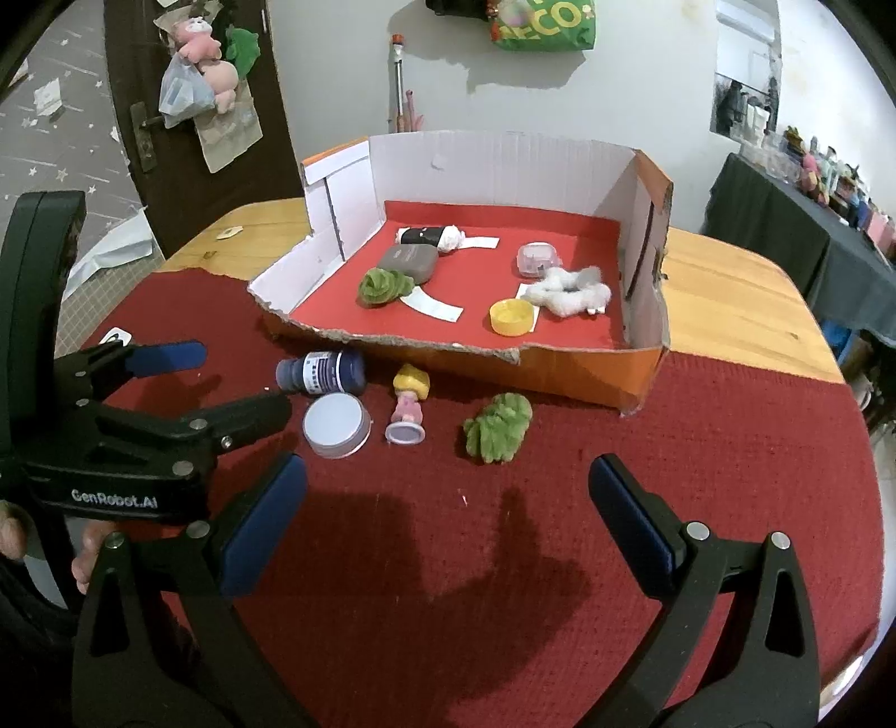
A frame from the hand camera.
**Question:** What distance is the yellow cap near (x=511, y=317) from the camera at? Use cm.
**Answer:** around 23.7 cm

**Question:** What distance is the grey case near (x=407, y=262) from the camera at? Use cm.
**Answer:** around 28.0 cm

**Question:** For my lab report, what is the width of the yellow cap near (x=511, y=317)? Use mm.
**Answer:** around 33 mm

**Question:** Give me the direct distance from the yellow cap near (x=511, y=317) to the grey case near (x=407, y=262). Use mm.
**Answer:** around 102 mm

